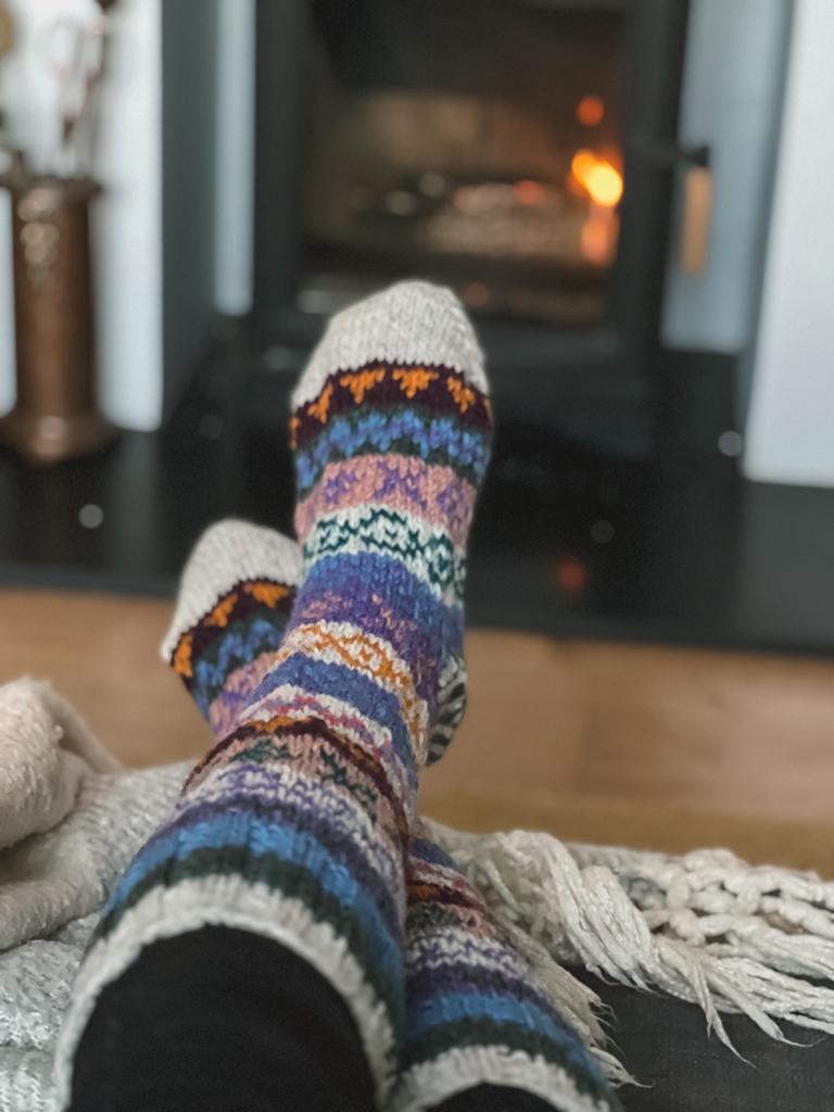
(1) Camera-to-knitted sock @ 337,680 range? [cm]
Solution: Its depth is about 98.1 centimeters.
(2) narrower than 5 centimeters, the knitted sock @ 337,680? (yes/no)
Solution: no
